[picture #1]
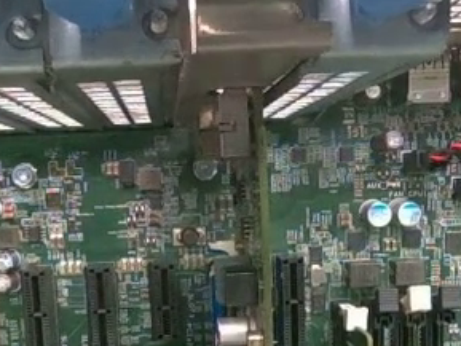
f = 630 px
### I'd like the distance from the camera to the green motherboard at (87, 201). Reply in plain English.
Close to 20.4 centimeters.

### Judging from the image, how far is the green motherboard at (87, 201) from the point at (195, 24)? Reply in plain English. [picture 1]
My estimate is 11.8 centimeters.

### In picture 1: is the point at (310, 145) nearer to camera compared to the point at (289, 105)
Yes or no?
no

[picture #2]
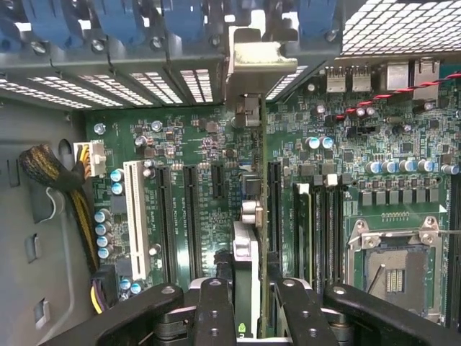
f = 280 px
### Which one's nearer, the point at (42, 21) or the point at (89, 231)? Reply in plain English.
The point at (42, 21), it seems.

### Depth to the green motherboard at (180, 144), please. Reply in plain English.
Maybe 21.0 centimeters.

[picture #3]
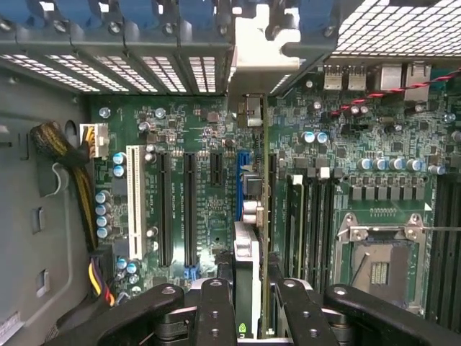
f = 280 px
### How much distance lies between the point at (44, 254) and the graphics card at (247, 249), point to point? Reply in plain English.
Around 12.8 centimeters, point to point.

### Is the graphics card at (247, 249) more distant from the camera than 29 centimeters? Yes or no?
no

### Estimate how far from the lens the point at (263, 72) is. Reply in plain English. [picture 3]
That's 11.3 centimeters.

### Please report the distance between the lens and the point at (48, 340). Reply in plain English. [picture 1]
It's roughly 20.0 centimeters from the lens.

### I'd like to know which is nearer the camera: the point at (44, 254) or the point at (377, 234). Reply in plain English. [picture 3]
the point at (44, 254)

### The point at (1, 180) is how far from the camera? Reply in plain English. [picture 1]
The camera is 20.1 centimeters from the point at (1, 180).

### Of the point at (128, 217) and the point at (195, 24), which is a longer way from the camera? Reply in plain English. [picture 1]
The point at (128, 217) is the more distant one.

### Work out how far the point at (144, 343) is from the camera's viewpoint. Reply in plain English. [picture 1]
About 20.4 centimeters from the camera.

